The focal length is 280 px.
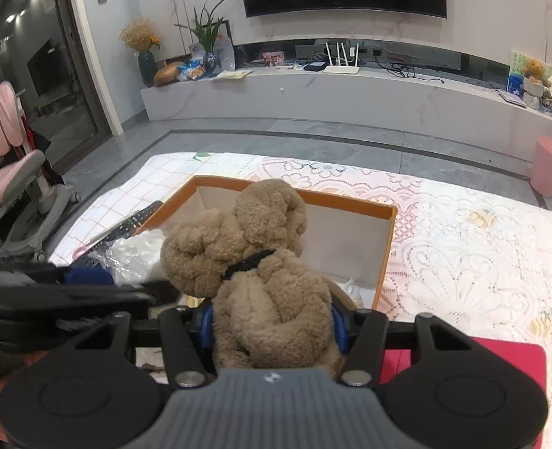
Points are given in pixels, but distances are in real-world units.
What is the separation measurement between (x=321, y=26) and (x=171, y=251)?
5.877 feet

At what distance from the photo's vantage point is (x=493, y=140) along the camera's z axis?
3.790 feet

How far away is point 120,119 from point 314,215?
8.115 ft

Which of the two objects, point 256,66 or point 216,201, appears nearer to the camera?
point 216,201

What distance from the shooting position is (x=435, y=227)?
0.345 meters

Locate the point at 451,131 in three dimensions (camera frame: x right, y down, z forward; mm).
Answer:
(948, -503, 1259)

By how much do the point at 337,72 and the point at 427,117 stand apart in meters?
0.546

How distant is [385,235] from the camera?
0.779 feet

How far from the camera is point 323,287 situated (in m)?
0.095

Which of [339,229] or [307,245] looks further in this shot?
[307,245]

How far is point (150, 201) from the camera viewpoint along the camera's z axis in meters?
0.477

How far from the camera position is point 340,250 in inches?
10.85

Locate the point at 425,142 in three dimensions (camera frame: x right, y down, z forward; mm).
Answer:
(786, -431, 1300)

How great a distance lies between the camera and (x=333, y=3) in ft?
3.911

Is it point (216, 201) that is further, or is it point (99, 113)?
point (99, 113)

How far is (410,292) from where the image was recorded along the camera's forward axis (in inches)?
11.01

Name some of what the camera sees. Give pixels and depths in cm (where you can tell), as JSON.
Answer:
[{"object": "box", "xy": [388, 240]}, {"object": "brown teddy bear", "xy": [255, 262], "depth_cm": 10.8}]

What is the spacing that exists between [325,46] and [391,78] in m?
0.490
